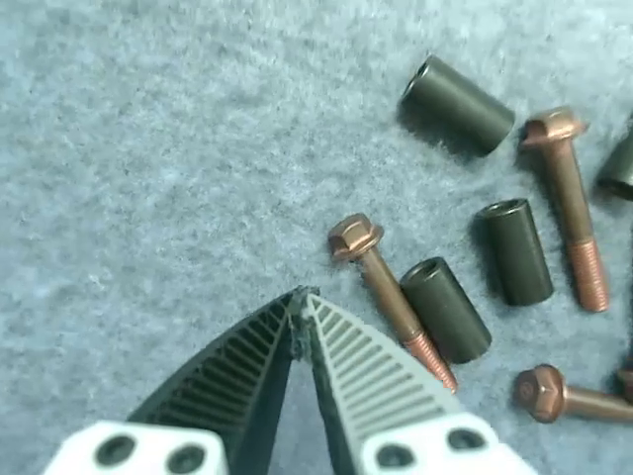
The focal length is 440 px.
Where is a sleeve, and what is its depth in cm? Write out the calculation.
Pixel: (447, 309)
Edge pixels: (416, 265), (475, 359)
Size in the image = sqrt((475 - 416)^2 + (359 - 265)^2) = 111 px
Physical size ≈ 3.7 cm
Distance from the camera = focal length * physical size / size in the image = 440 * 3.7 / 111 = 14.7 cm
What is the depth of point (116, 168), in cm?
15.1
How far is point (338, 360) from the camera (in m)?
0.10
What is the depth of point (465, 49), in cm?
15.4
